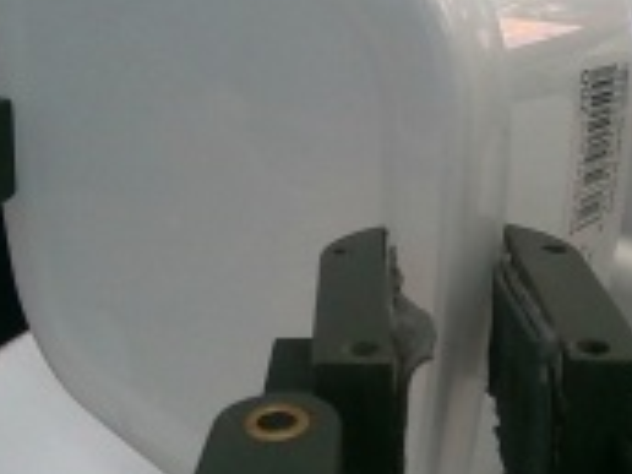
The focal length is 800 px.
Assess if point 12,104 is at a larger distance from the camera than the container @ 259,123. Yes
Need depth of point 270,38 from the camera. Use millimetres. Close to 117 millimetres.
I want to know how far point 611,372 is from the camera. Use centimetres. I'd estimate 7.1 centimetres.
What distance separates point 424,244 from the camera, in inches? About 3.9 inches.
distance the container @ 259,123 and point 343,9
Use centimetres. Somewhere around 3.1 centimetres.
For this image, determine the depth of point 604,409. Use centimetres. It's roughly 7.2 centimetres from the lens.
